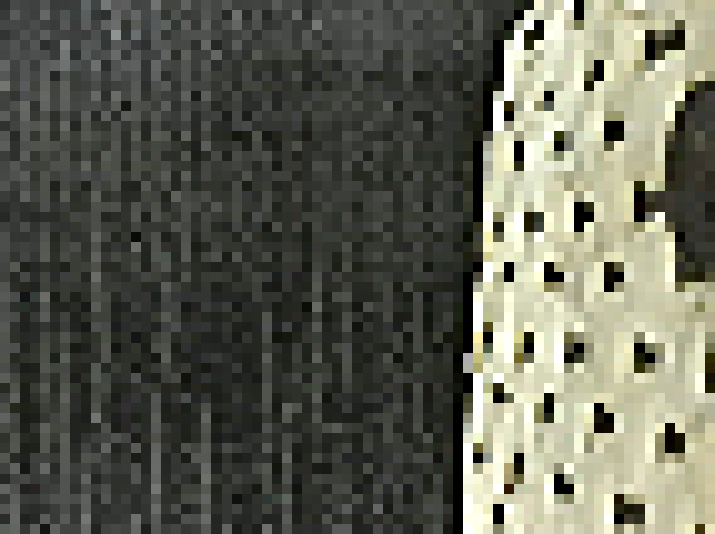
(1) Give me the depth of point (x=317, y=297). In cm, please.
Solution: 26.6 cm
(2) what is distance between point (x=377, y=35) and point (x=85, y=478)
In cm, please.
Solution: 14.9 cm
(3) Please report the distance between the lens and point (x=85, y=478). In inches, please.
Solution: 10.0 in
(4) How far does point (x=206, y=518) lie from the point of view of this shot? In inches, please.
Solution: 10.1 in
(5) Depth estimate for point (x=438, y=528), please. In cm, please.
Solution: 26.7 cm
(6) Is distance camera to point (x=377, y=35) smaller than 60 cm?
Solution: yes
